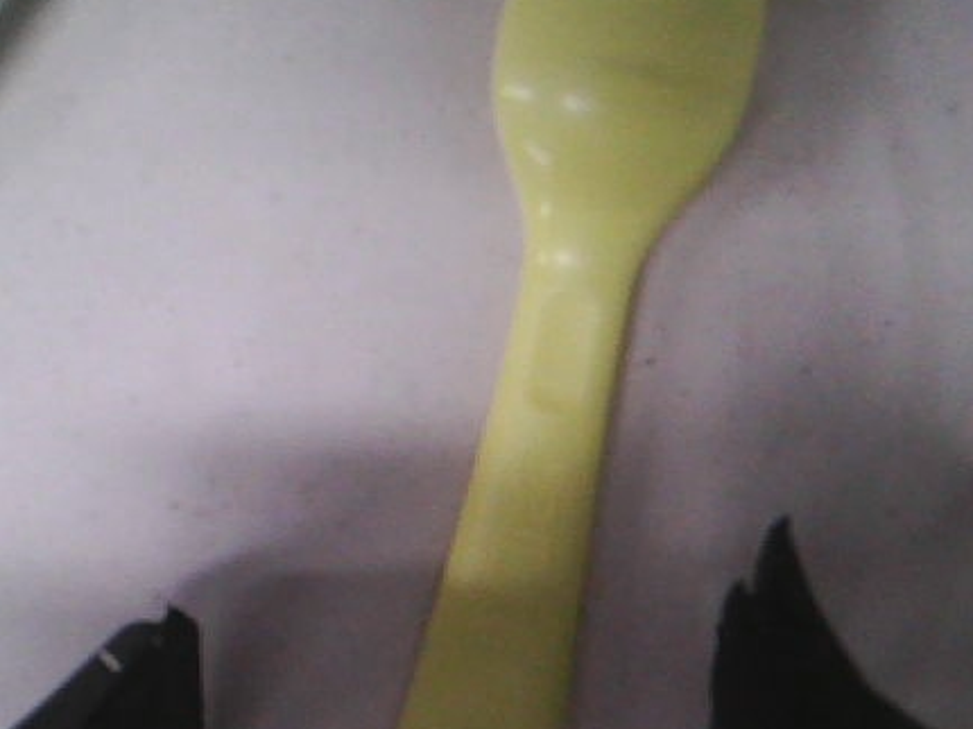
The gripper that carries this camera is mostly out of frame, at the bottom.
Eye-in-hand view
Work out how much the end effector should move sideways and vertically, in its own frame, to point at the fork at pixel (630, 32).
You'd move 0.7 inches right and 2.6 inches up.
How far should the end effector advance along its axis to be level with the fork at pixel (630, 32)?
Still 0.7 inches.
